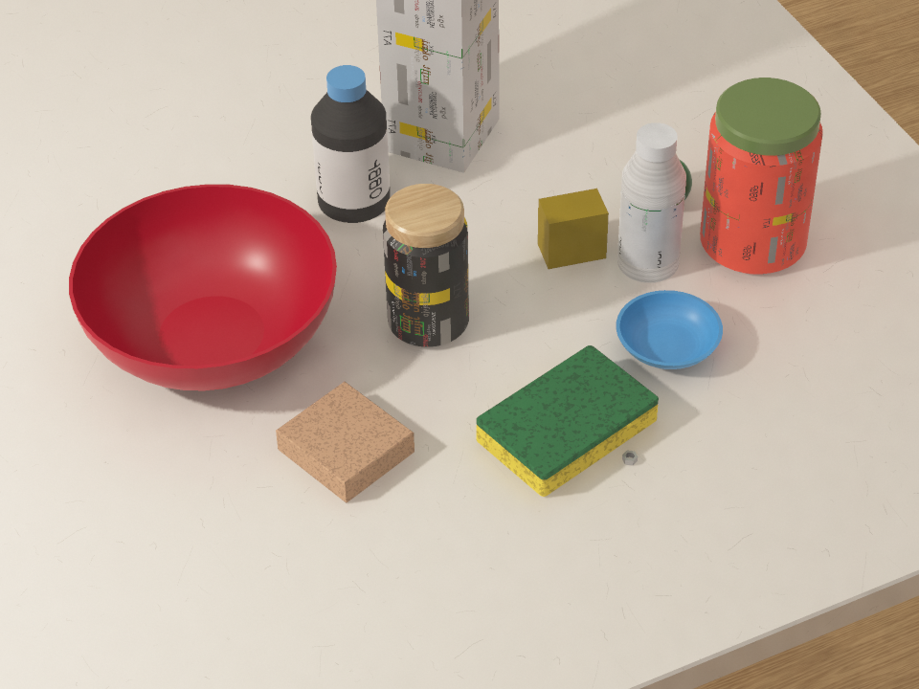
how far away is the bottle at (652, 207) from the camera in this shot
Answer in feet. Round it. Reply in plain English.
About 5 feet from the camera.
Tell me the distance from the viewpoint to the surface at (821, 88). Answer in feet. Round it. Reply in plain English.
Its depth is about 6 feet.
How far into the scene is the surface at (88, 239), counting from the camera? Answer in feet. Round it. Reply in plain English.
The depth is 5 feet.
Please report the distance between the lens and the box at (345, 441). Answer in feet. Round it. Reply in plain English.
Around 5 feet.
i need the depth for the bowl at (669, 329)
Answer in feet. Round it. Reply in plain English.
It's about 5 feet away.
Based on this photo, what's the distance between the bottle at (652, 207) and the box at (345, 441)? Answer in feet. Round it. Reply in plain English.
About 1 foot apart.
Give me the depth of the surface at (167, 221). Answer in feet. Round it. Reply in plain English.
5 feet from the camera.
